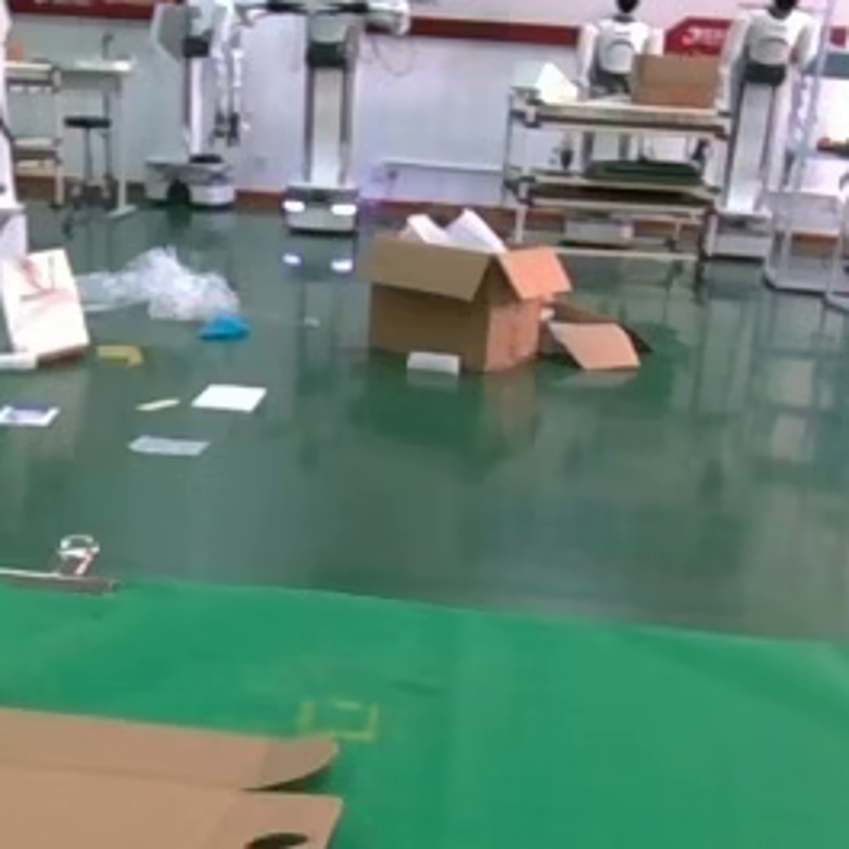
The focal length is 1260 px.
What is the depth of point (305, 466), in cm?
322.3
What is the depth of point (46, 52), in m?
5.544
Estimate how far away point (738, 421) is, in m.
3.711
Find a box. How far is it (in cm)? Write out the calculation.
Position in the image: (456, 302)
Edges: (373, 297), (542, 313)
Apparent span = √((542 - 373)² + (313 - 297)²) = 170 px
Physical span ≈ 56.1 cm
Distance = focal length · physical span / apparent span = 1260 · 56.1 / 170 = 415.8 cm
